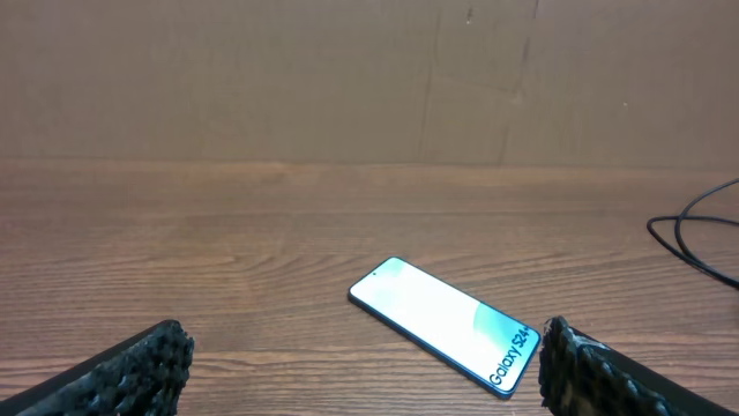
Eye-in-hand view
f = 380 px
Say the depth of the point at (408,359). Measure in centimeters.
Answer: The camera is 29.5 cm from the point at (408,359).
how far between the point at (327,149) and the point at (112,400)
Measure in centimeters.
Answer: That's roughly 56.5 cm.
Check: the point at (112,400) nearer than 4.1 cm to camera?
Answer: Nope.
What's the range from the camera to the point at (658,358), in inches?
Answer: It's about 12.1 in away.
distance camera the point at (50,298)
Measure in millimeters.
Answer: Roughly 330 mm.
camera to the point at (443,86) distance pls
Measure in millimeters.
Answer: It's about 586 mm away.
